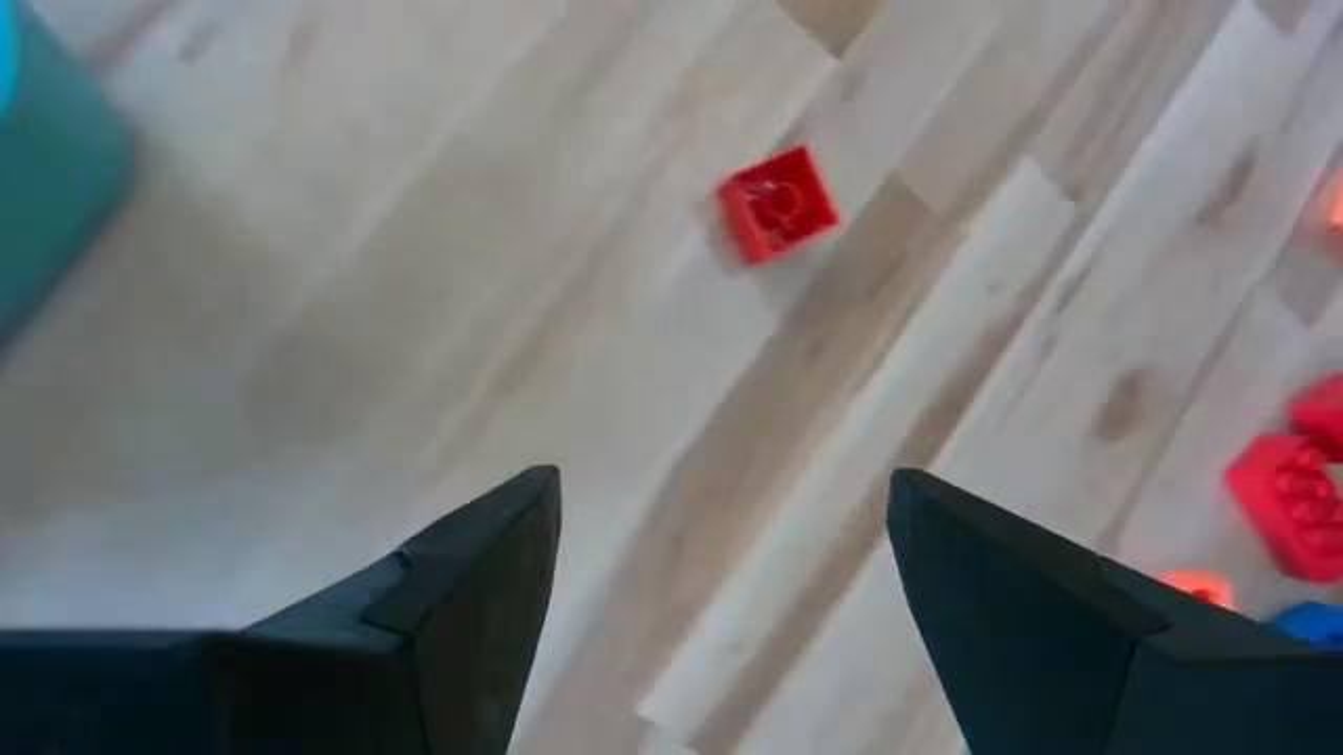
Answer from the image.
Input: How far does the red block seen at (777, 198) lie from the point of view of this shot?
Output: 24.7 cm
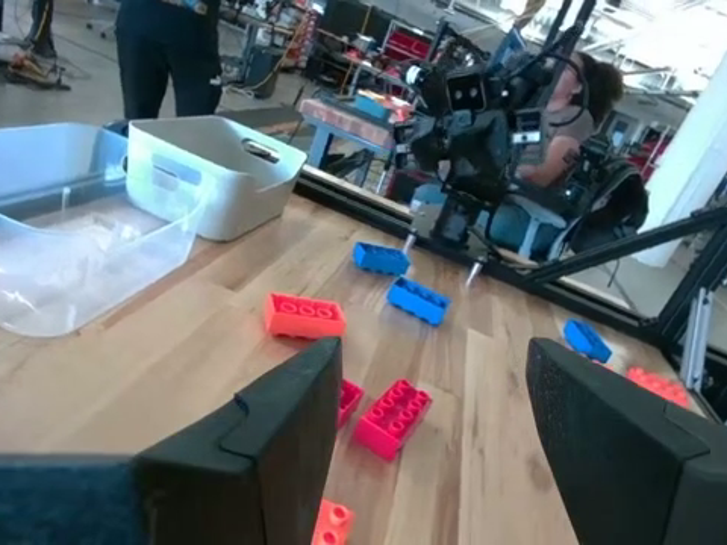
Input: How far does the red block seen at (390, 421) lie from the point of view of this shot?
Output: 33.9 cm
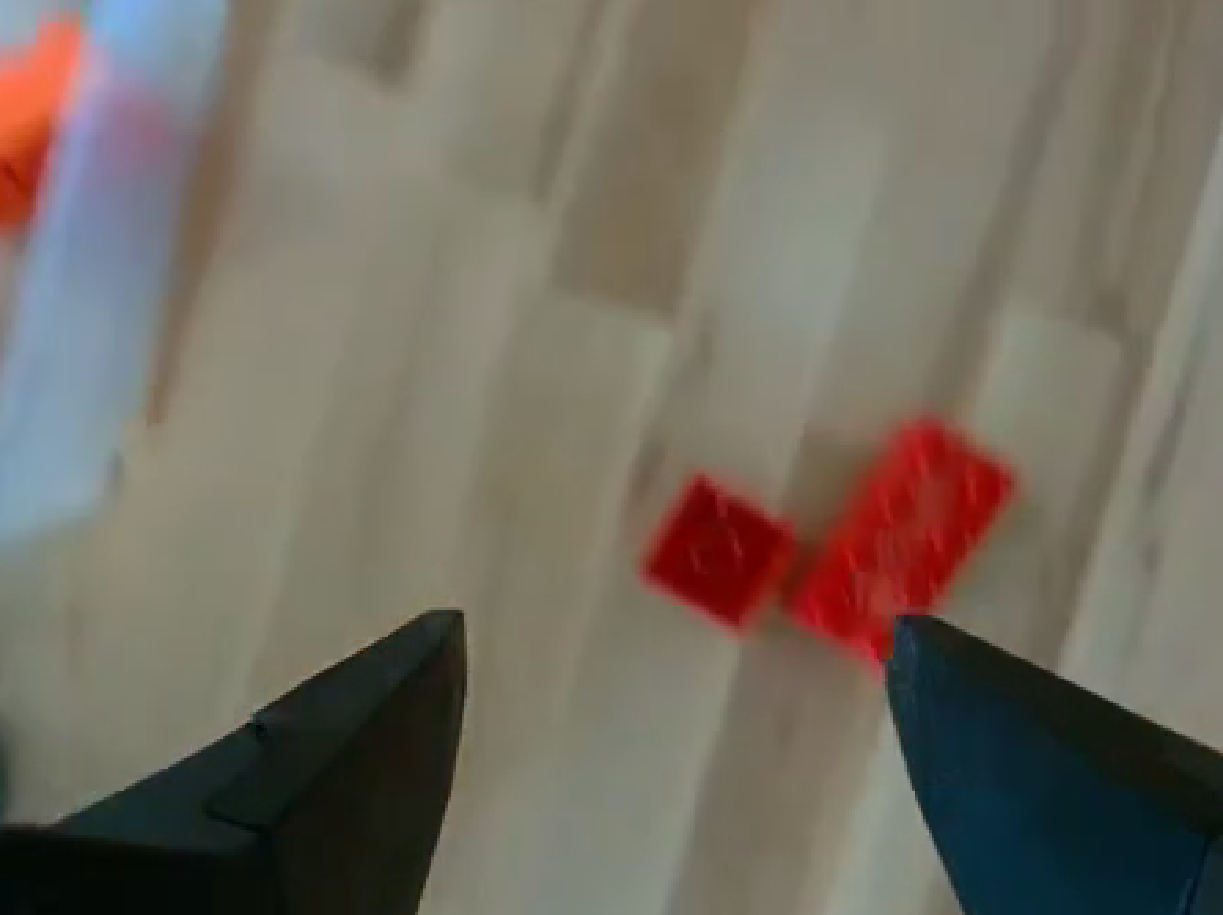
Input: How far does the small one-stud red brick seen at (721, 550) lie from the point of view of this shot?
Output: 23.3 cm
